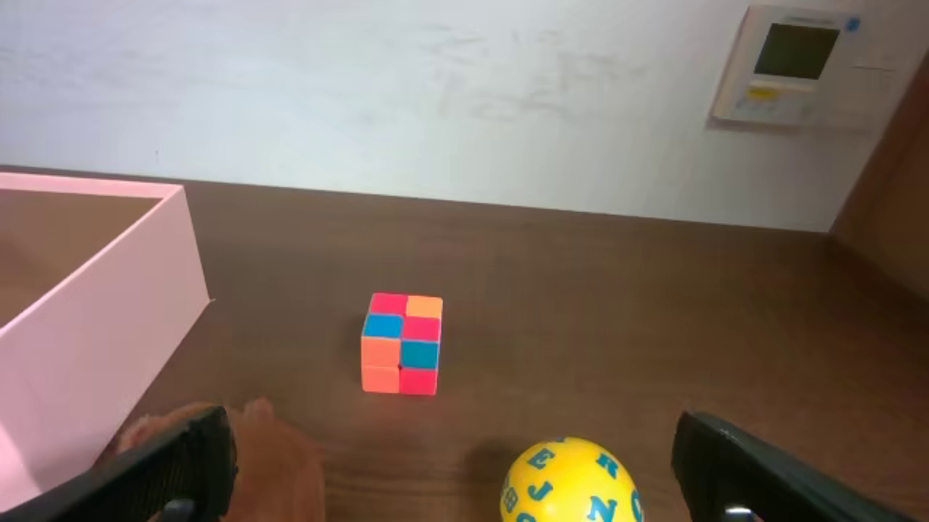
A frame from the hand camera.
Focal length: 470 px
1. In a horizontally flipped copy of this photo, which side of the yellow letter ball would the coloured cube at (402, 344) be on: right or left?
Right.
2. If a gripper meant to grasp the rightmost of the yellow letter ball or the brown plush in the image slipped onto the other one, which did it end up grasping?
The brown plush.
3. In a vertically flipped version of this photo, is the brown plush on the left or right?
Left.
